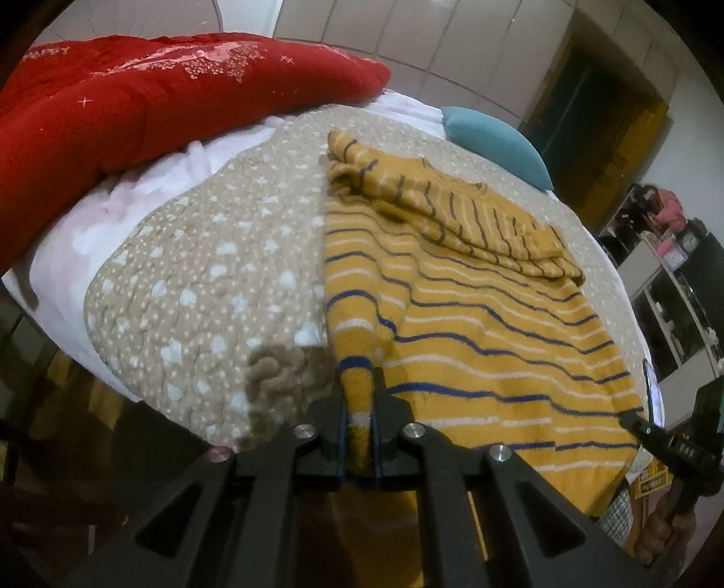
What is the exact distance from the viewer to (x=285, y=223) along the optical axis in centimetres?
24.1

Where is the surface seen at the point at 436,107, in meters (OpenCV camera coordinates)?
(0.578, -1.441, 1.631)

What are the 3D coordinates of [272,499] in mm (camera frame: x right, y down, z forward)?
(-20, 47, 51)

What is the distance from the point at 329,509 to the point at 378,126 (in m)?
0.640

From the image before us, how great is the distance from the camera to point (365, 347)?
0.441 ft

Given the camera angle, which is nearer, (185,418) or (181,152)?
(185,418)

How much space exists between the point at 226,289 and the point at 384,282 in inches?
4.46

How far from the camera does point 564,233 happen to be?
1.837ft

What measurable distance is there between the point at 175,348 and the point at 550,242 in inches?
18.74

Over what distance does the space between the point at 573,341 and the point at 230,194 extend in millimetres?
414

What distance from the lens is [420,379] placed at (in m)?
0.164

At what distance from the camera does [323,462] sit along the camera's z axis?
0.071 m

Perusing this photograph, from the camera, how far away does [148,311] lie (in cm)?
14.8

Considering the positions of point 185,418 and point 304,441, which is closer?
point 304,441

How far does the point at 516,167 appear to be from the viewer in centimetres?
71.9

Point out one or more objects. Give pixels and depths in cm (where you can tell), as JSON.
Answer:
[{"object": "red duvet", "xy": [135, 99]}, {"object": "teal pillow", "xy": [492, 144], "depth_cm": 69.0}]

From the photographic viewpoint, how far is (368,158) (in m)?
0.304

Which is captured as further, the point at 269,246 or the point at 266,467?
the point at 269,246
